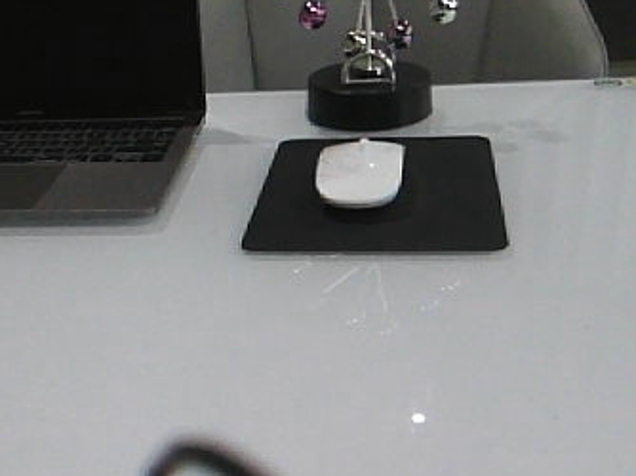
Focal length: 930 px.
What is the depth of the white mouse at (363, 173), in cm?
62.7
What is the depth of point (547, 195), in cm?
63.1
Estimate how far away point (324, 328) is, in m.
0.495
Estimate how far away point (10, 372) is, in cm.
47.5
